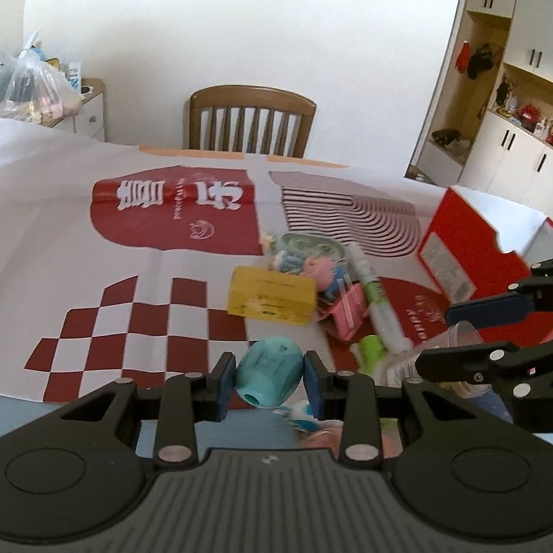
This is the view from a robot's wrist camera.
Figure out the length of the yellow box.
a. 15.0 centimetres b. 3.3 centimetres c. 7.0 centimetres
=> c
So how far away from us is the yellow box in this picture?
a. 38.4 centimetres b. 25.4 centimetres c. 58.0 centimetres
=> b
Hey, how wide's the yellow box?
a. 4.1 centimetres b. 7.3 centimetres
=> a
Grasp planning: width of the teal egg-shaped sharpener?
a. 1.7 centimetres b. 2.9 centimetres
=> b
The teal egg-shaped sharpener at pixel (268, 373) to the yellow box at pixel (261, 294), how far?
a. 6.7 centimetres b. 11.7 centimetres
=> b
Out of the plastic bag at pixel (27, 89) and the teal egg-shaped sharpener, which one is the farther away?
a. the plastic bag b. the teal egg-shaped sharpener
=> a
